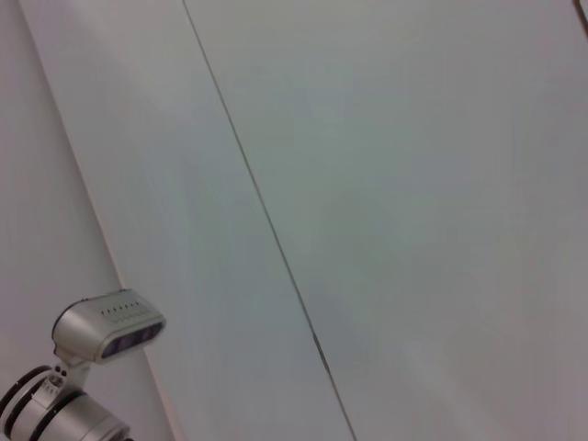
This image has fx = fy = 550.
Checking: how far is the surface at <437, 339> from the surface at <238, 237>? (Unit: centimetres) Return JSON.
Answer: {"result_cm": 30.6}
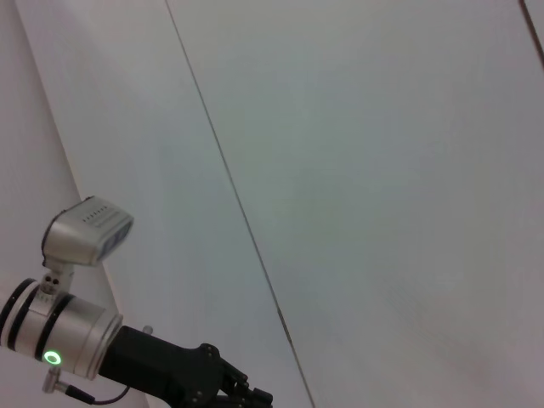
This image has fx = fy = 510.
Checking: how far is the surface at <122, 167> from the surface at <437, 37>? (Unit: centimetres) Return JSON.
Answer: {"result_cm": 58.8}
